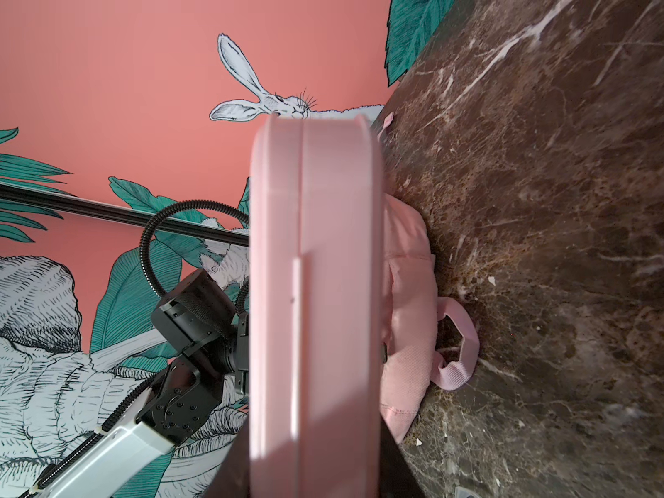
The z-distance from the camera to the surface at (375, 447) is 6.1 centimeters.
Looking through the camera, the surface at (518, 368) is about 20.6 centimeters away.
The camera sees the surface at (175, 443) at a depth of 28.3 centimeters.
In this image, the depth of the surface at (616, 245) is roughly 17.2 centimeters.
